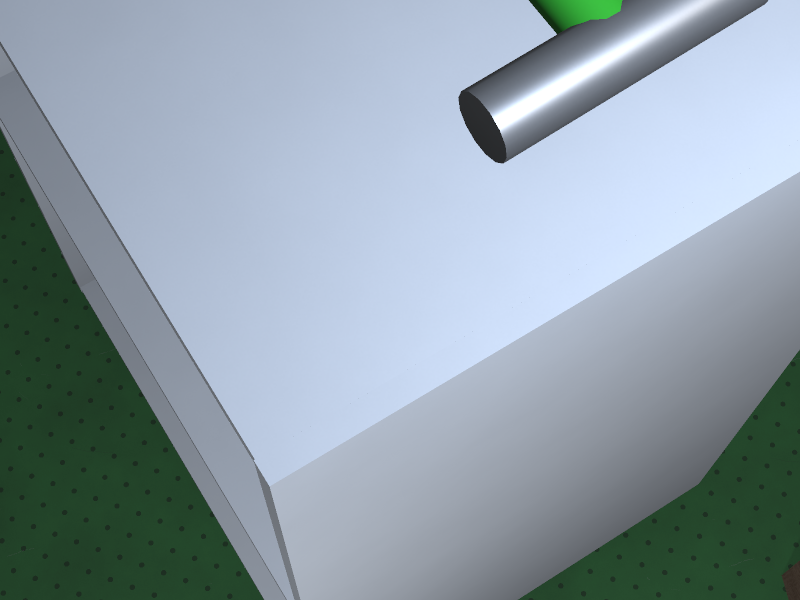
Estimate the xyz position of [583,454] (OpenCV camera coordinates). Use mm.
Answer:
(87, 73, 684)

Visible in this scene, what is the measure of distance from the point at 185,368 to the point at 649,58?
36.2 centimetres

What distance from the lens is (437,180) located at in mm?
475

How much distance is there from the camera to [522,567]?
88.7cm

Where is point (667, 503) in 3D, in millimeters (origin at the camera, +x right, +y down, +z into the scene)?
(191, 145, 1034)

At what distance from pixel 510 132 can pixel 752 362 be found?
327 mm

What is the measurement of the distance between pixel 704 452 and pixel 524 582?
0.146 metres

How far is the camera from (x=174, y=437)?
40.99 inches

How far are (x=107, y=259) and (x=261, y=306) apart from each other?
1.122 ft

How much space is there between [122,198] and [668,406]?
1.095 feet

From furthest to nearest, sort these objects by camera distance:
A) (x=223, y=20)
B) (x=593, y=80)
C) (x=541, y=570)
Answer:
(x=541, y=570)
(x=223, y=20)
(x=593, y=80)

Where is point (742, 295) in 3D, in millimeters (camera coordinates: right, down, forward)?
(139, -2, 588)

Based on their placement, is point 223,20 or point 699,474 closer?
point 223,20

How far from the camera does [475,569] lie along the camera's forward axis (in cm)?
79.0

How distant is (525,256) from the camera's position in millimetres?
464

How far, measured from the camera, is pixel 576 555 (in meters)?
0.988

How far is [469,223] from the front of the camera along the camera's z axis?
469 mm

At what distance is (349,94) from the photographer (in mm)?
487

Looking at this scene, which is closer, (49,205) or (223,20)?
(223,20)

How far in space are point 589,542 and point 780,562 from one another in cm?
15.2

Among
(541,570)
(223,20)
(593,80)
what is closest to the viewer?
(593,80)

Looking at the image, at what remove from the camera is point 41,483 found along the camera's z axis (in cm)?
103.7
